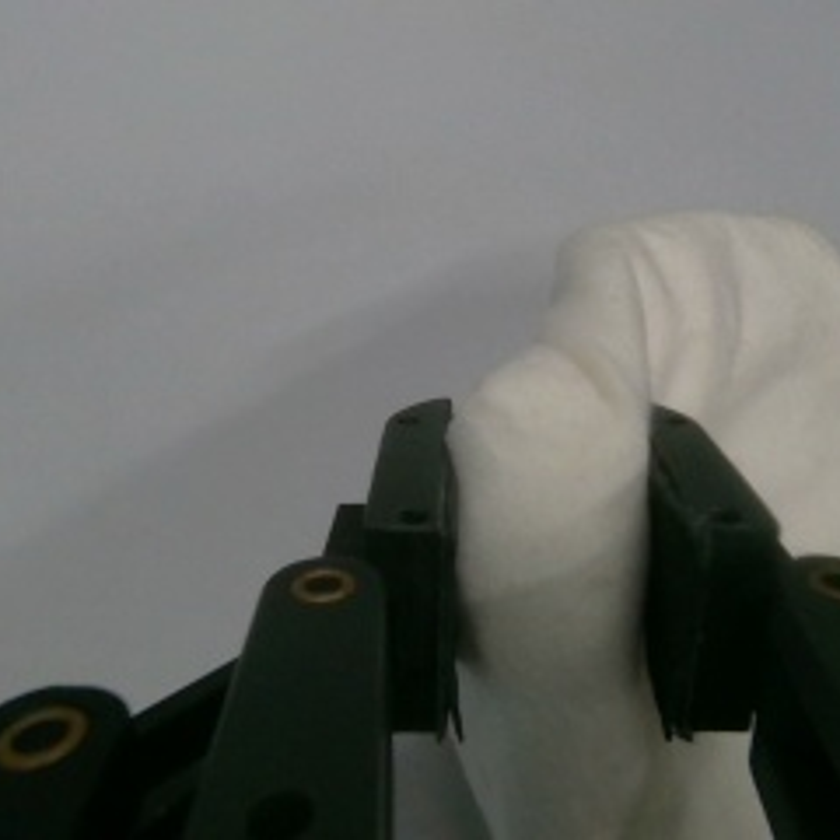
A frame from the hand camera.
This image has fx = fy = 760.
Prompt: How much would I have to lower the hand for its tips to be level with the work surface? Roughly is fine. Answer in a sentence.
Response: The tool tip's height over the work surface is 4 centimetres.

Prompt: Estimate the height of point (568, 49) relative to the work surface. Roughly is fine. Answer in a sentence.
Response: Relative to the work surface, the height of point (568, 49) is 0 centimetres.

